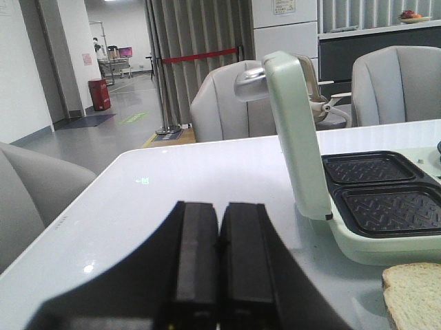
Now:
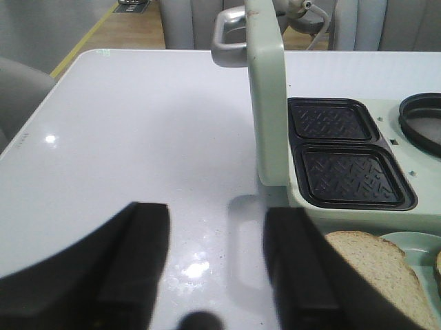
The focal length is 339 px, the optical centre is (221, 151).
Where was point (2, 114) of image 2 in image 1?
[46, 206]
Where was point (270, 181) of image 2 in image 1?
[309, 206]
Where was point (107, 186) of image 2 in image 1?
hidden
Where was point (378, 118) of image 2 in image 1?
[418, 161]
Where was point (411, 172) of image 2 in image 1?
out of view
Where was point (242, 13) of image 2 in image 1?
[261, 69]
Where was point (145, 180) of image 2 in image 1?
hidden
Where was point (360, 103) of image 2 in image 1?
[395, 152]
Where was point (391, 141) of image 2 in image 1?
[438, 177]
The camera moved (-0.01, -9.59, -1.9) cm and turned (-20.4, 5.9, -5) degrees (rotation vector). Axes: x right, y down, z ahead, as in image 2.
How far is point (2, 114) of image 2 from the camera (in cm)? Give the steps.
Same point in image 1: (46, 206)
Lens distortion: small
Without the rotation = (46, 206) rotated by (20.4, -5.9, 5) degrees = (-3, 65)
Parallax in y = 65 - 114 = -49 px
Pixels from centre = 65 - 151 = -86 px
Depth = (focal length × move down - pixels from centre × move ahead) / parallax = (339 × (-9.59) - (-86) × (-1.9)) / (-49) = (-3251.01 - 163.4) / (-49) = -3414.41 / (-49) = 69.7 cm
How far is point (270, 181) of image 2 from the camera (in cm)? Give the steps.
Same point in image 1: (309, 206)
Lens distortion: small
Without the rotation = (309, 206) rotated by (20.4, -5.9, 5) degrees = (273, 90)
Parallax in y = 90 - 181 = -91 px
Pixels from centre = 90 - 151 = -61 px
Depth = (focal length × move down - pixels from centre × move ahead) / parallax = (339 × (-9.59) - (-61) × (-1.9)) / (-91) = (-3251.01 - 115.9) / (-91) = -3366.91 / (-91) = 37.0 cm
